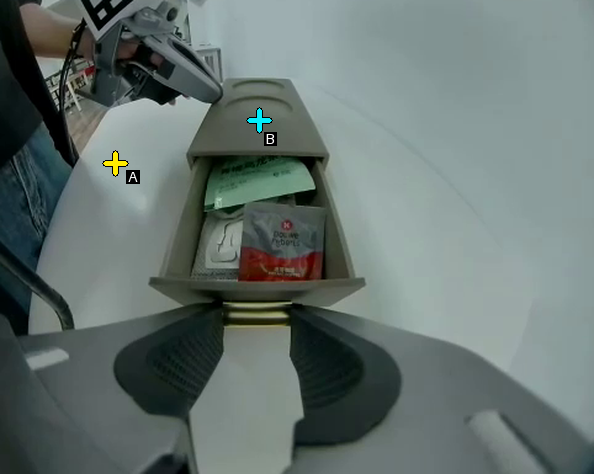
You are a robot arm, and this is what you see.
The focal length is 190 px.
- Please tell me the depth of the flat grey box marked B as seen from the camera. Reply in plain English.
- 16.4 centimeters or so.
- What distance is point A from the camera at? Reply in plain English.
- Estimated at 19.3 centimeters.
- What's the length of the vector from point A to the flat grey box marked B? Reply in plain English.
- About 25.0 centimeters, straight-line.
